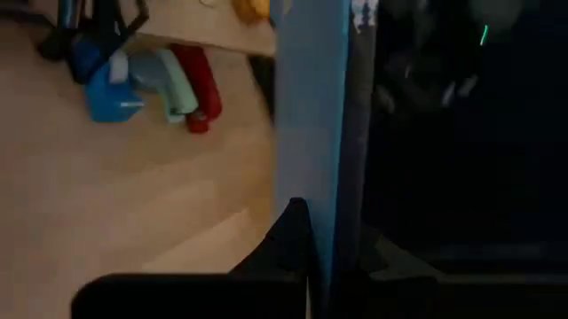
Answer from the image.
what is distance of the spot at [398, 248] to the camera
Answer: Around 7 cm
Estimate depth: the spot at [96, 31].
Answer: Around 29 cm
Need to know the nearer one: the spot at [61, 128] or the spot at [548, 295].
Answer: The spot at [548, 295]
Is the spot at [69, 256] or is the spot at [372, 235] the farther one from the camera?
Answer: The spot at [69, 256]
The spot at [328, 265] is less than 3.7 cm from camera, true?
Answer: No
